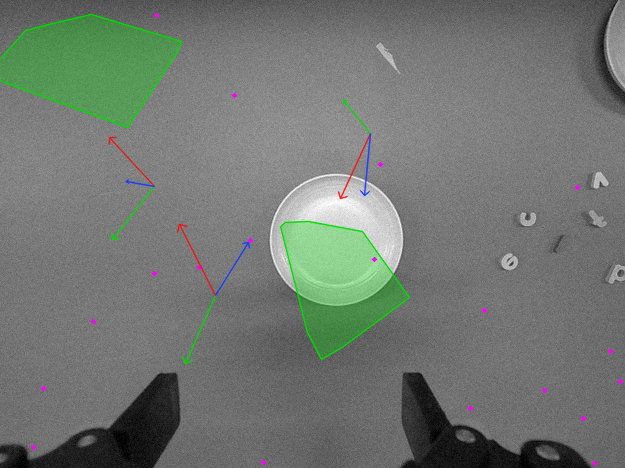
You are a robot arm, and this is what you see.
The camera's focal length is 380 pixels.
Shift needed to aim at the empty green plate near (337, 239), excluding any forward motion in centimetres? Right: 4.3 centimetres / up: 2.4 centimetres
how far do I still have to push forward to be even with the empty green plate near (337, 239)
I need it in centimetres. 41.7 centimetres
